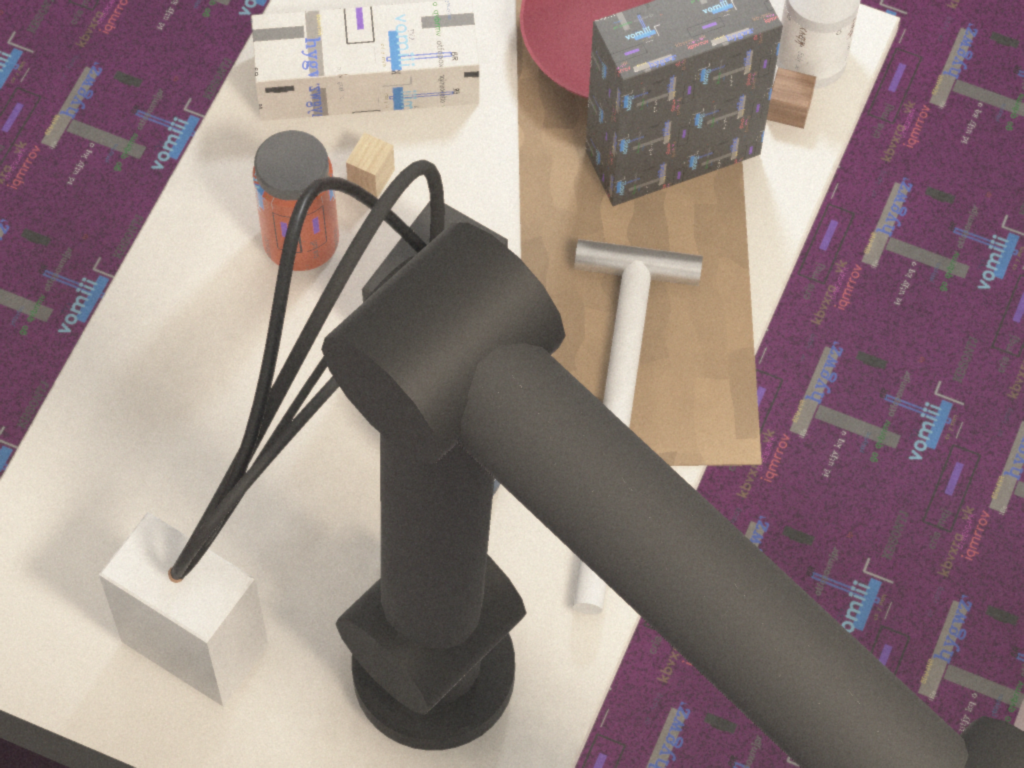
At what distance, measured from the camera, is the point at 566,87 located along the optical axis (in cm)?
242.6

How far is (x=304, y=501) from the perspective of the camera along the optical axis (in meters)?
2.294

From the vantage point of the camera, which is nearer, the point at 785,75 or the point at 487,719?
the point at 487,719

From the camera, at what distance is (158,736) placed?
86.67 inches

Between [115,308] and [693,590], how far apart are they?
3.055 ft

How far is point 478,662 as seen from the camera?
6.958 feet

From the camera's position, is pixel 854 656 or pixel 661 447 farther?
pixel 661 447

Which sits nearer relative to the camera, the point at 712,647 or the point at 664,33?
the point at 712,647

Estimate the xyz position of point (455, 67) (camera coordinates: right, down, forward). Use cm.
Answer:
(-5.0, -28.1, 241.2)

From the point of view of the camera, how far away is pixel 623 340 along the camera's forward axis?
2.333 meters

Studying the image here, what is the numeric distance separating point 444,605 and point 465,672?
0.440 feet

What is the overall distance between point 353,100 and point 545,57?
179 mm

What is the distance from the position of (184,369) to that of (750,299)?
0.497m

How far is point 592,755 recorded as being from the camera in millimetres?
3025

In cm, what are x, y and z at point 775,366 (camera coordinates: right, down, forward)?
(31.4, -2.1, 324.2)

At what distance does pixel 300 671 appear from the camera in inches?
87.68

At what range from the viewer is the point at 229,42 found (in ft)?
11.283
